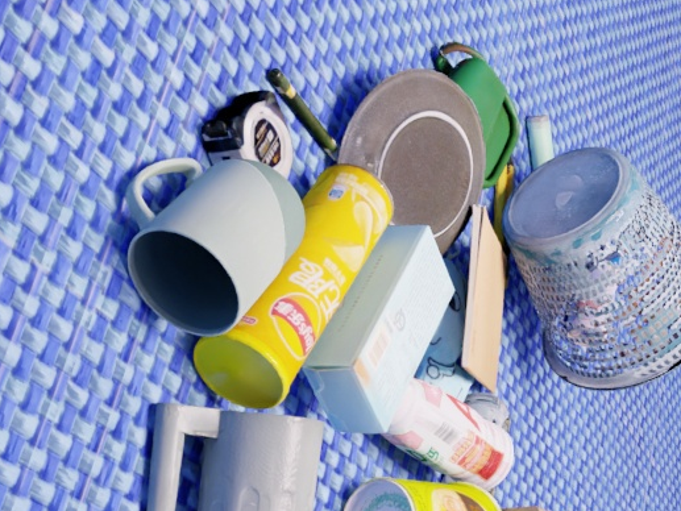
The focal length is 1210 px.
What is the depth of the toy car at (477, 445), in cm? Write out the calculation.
Edge pixels: (504, 401), (485, 487)
True span: about 8.7 cm
Span in pixels = sqrt((504 - 485)^2 + (487 - 401)^2) = 88 px
Depth = focal length * true span / span in pixels = 1210 * 8.7 / 88 = 119.6 cm
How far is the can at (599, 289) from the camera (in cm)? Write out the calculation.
Edge pixels: (603, 245), (588, 344)
True span: about 12.6 cm
Span in pixels = sqrt((603 - 588)^2 + (344 - 245)^2) = 100 px
Depth = focal length * true span / span in pixels = 1210 * 12.6 / 100 = 152.5 cm
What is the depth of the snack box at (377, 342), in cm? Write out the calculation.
Edge pixels: (429, 230), (331, 425)
True span: about 17.6 cm
Span in pixels = sqrt((429 - 331)^2 + (425 - 230)^2) = 218 px
Depth = focal length * true span / span in pixels = 1210 * 17.6 / 218 = 97.7 cm
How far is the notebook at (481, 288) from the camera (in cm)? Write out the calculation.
Edge pixels: (487, 214), (475, 380)
True span: about 16.3 cm
Span in pixels = sqrt((487 - 475)^2 + (380 - 214)^2) = 166 px
Depth = focal length * true span / span in pixels = 1210 * 16.3 / 166 = 118.8 cm
